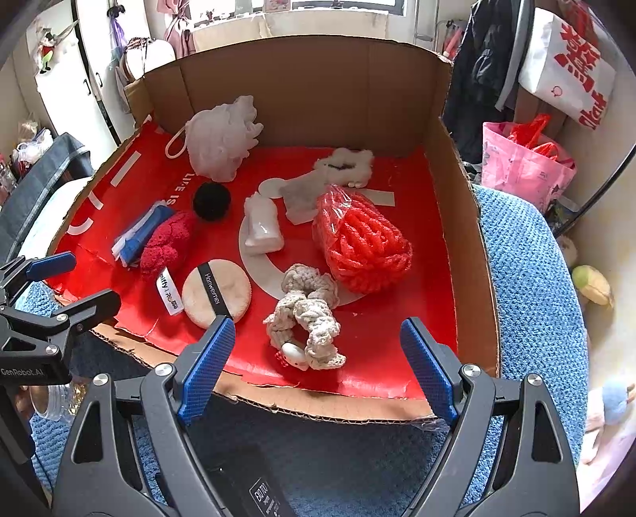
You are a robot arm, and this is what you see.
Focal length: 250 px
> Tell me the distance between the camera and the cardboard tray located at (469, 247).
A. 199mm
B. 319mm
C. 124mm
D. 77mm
C
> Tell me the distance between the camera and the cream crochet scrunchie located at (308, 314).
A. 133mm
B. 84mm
A
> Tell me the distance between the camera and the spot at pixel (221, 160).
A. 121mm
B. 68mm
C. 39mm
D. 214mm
D
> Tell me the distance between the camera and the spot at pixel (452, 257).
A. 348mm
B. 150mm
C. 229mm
B
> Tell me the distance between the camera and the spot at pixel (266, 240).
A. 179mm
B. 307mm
A
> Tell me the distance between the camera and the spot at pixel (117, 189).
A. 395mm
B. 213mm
B
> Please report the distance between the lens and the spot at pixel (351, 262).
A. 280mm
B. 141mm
B
